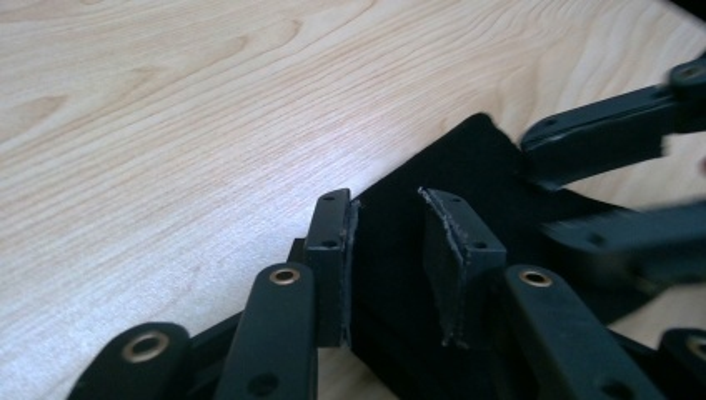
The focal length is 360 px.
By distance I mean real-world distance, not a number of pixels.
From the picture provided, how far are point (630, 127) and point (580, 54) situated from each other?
0.15 m

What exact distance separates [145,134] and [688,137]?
30.3 centimetres

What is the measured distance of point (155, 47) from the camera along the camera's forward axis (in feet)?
0.54

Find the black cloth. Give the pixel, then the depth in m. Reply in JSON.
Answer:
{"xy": [433, 167], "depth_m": 0.162}

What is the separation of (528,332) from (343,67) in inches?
6.34

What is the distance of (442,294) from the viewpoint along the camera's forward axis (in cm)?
8.7

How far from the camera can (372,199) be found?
136 millimetres

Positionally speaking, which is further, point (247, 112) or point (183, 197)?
point (247, 112)

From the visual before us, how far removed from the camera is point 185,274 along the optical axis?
0.381 ft

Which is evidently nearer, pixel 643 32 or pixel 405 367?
pixel 405 367

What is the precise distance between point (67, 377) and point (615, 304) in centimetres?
17.6

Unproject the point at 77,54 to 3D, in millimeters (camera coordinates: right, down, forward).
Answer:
(-118, -62, 153)

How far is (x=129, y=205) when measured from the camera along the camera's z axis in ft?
0.41

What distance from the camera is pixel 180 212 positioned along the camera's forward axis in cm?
12.6

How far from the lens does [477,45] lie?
0.23 metres

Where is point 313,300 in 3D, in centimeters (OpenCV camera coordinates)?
(-0.7, 1.8, 6.4)

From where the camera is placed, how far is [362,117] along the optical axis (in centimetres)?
17.0

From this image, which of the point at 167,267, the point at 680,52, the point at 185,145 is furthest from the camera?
the point at 680,52
